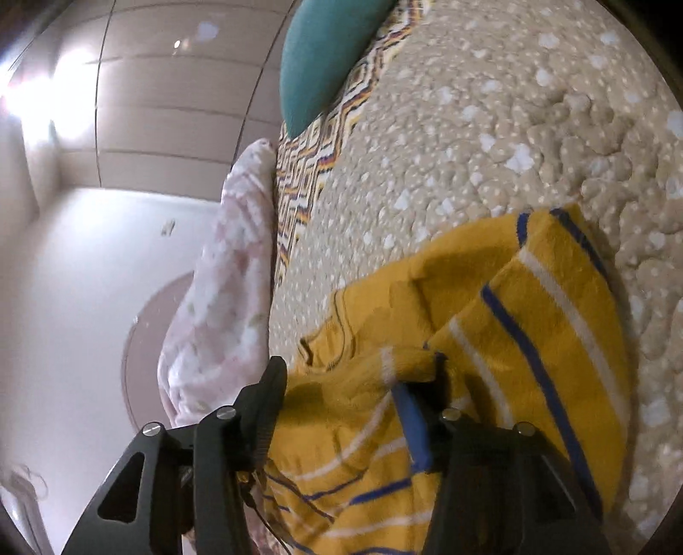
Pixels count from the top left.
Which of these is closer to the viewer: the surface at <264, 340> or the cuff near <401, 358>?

cuff near <401, 358>

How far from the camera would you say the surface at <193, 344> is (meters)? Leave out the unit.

0.578

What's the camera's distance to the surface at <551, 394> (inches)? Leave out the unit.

2.5

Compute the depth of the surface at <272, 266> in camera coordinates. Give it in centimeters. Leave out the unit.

70.8

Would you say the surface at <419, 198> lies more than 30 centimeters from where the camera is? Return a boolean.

False

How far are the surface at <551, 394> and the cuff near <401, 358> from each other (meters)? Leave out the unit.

0.060

